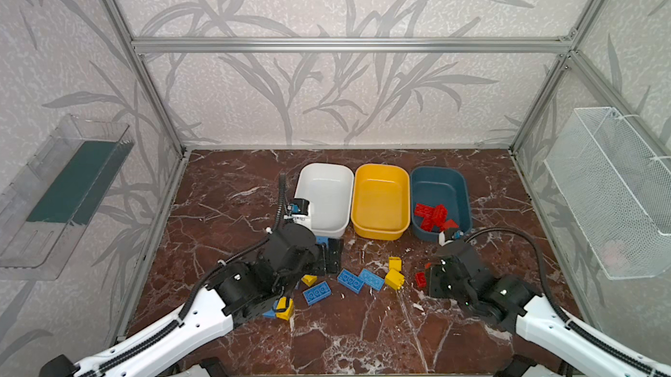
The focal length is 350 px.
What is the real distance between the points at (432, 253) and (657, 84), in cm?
61.8
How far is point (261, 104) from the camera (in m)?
1.143
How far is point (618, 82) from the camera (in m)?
0.845
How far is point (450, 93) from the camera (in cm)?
111.8
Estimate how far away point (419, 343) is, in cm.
82.8
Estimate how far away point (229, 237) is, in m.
1.008
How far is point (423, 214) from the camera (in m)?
1.019
